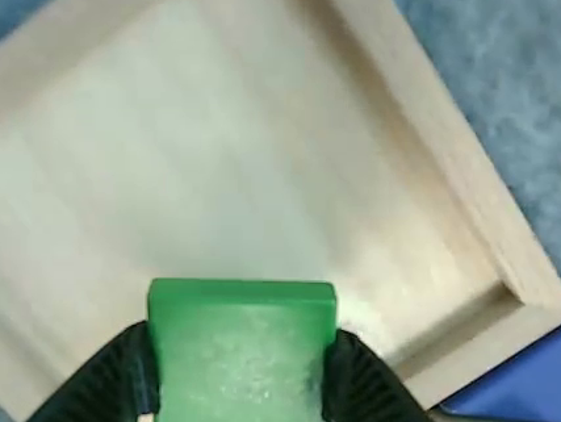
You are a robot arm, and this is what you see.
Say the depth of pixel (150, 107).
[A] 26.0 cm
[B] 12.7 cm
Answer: [B]
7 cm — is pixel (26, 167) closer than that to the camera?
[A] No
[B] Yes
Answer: [A]
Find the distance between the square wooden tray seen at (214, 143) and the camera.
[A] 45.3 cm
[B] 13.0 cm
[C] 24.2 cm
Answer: [B]
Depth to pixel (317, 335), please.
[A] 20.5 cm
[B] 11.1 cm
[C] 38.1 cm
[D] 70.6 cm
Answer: [B]
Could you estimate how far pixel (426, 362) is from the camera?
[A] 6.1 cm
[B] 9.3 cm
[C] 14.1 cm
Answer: [C]
